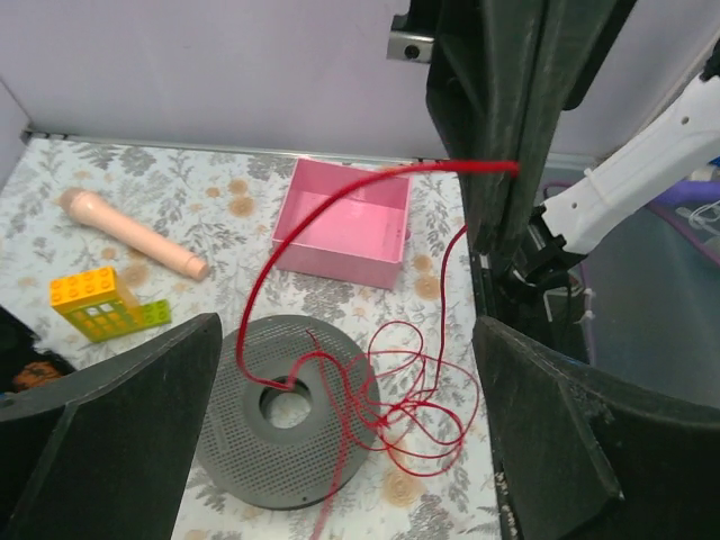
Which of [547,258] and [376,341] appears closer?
[547,258]

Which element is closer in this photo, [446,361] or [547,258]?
[547,258]

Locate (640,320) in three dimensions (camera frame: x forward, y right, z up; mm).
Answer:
(623, 413, -66)

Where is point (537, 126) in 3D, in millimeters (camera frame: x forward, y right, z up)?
(119, 50, 40)

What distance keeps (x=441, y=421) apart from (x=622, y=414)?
1.601 feet

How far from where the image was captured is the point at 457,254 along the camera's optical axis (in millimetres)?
654

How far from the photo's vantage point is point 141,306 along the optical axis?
55.8 cm

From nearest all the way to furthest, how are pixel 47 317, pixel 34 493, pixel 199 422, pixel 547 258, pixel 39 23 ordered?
pixel 34 493, pixel 199 422, pixel 547 258, pixel 47 317, pixel 39 23

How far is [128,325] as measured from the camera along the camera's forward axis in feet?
1.755

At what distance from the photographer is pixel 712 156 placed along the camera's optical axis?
385 mm

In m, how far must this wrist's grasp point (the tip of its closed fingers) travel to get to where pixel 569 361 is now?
0.071

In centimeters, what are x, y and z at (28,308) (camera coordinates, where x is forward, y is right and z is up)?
(56.1, -41.5, -4.5)

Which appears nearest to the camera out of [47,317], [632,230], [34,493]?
[34,493]

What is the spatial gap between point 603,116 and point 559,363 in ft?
2.533

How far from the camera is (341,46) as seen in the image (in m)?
0.617

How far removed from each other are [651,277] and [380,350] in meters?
0.439

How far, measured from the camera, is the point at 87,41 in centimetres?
61.4

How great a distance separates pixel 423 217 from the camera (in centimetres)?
68.7

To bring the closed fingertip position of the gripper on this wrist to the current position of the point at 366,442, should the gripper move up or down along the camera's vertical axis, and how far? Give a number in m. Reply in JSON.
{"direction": "down", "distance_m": 0.152}

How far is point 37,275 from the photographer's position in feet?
1.927

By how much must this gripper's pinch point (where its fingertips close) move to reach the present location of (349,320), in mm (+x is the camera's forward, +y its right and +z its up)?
(437, -1, -43)

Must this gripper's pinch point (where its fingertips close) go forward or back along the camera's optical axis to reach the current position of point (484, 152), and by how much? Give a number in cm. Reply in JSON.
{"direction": "back", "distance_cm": 2.1}

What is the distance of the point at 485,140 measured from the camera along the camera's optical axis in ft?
0.417

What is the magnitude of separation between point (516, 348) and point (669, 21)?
707 millimetres

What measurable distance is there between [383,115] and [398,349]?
0.382m

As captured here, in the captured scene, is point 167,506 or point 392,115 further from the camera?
point 392,115

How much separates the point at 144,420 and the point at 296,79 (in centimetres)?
65.4
